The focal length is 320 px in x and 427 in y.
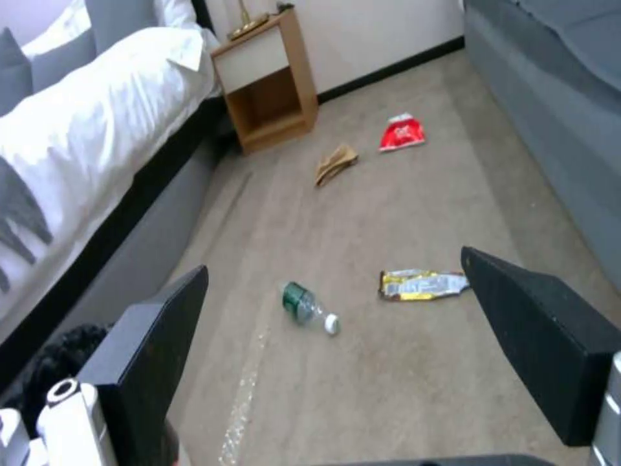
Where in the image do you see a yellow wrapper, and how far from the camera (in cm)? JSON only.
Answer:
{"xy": [420, 285], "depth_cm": 71.9}

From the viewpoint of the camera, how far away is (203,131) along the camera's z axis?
161.9 cm

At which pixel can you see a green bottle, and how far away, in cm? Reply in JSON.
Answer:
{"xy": [304, 307], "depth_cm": 75.6}

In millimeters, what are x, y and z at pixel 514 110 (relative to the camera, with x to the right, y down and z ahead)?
(579, -251, 895)

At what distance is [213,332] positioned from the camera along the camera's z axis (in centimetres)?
88.6

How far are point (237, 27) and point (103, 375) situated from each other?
1.954 meters

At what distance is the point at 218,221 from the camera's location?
1.355 m

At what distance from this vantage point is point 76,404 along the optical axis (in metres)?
0.067

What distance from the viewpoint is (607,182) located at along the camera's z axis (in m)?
0.498

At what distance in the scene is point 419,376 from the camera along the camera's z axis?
1.920 ft

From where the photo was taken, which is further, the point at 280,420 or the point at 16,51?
the point at 16,51

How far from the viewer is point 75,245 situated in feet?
2.760

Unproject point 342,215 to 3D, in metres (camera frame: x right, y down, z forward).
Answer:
(0.105, -0.034, 1.040)

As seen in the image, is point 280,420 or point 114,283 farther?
point 114,283

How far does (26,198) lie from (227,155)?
1.200 m

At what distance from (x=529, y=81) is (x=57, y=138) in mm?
1201

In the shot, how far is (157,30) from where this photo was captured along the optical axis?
4.456 feet

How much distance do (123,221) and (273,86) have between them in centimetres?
106.4

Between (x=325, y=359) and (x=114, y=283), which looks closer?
(x=325, y=359)
